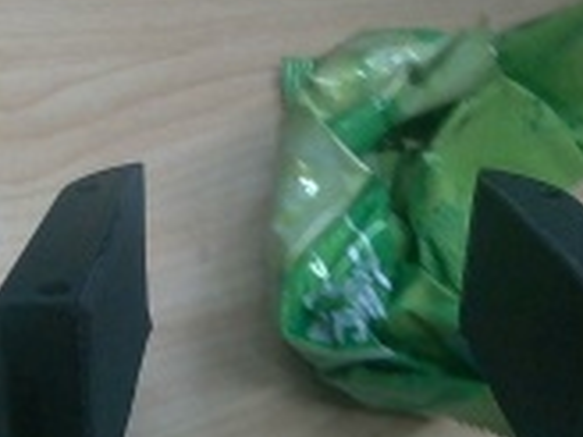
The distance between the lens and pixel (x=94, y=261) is 8 centimeters.
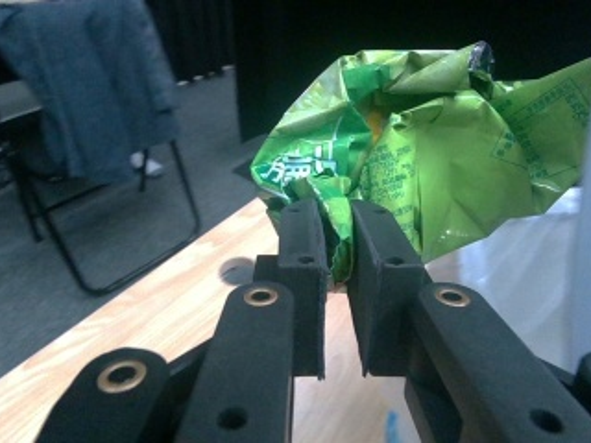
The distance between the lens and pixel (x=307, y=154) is 13 centimeters.
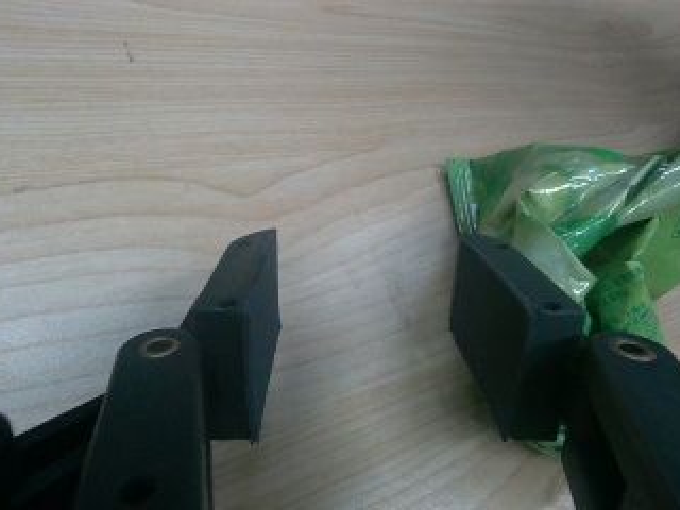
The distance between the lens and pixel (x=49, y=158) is 14 centimeters.
